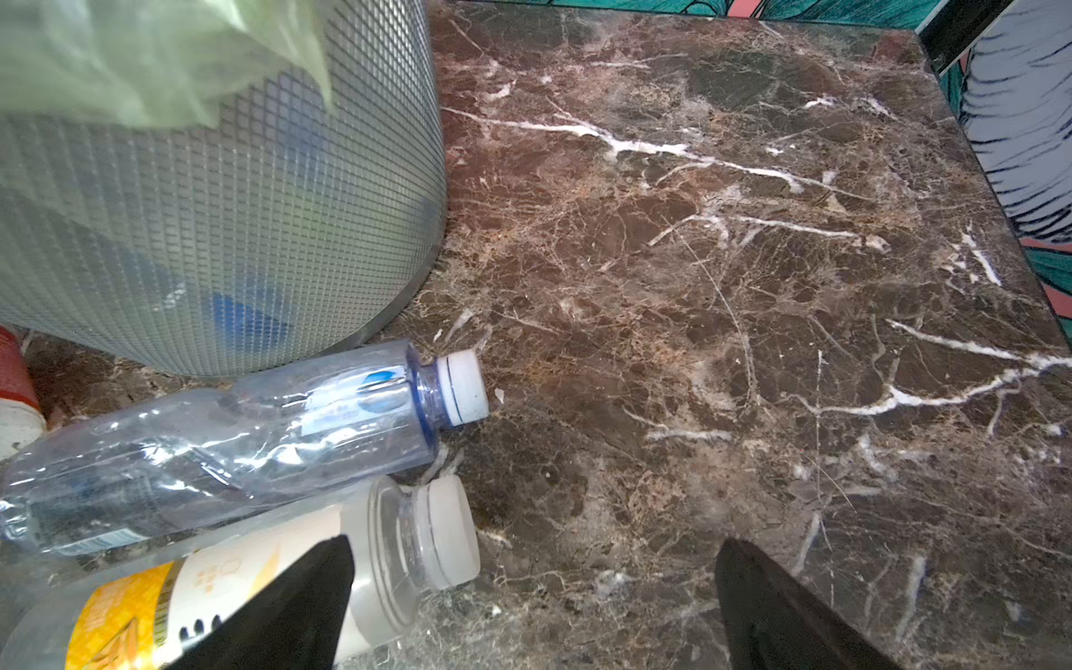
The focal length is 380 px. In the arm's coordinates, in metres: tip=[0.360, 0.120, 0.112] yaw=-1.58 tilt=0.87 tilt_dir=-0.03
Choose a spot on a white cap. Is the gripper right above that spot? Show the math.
White cap: at (463, 392)
Spot straight below the gripper: (523, 540)
Gap right in the image ≈ -0.027 m
Gap up in the image ≈ 0.057 m
Image right, in the arm's axes = (cos(yaw), sin(yaw)) = (cos(-1.58), sin(-1.58)) = (-0.009, -1.000)
Image up, in the arm's axes = (-sin(yaw), cos(yaw)) = (1.000, -0.009)
Move = gap right * image right + gap up * image up = -0.027 * (-0.009, -1.000) + 0.057 * (1.000, -0.009) = (0.057, 0.026) m
Goal = tip + move = (0.360, 0.120) + (0.057, 0.026) = (0.417, 0.146) m
Distance to move = sqrt(0.057^2 + 0.026^2) = 0.063 m
Lined up (within 0.02 m)? 0.063 >= 0.02, so no
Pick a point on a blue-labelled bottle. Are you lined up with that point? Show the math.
Blue-labelled bottle: at (199, 456)
Spot straight below the gripper: (523, 540)
Gap right in the image ≈ -0.125 m
Gap up in the image ≈ 0.031 m
Image right, in the arm's axes = (cos(yaw), sin(yaw)) = (cos(-1.58), sin(-1.58)) = (-0.009, -1.000)
Image up, in the arm's axes = (-sin(yaw), cos(yaw)) = (1.000, -0.009)
Move = gap right * image right + gap up * image up = -0.125 * (-0.009, -1.000) + 0.031 * (1.000, -0.009) = (0.032, 0.125) m
Goal = tip + move = (0.360, 0.120) + (0.032, 0.125) = (0.392, 0.245) m
Distance to move = sqrt(0.032^2 + 0.125^2) = 0.129 m
Lined up (within 0.02 m)? 0.129 >= 0.02, so no
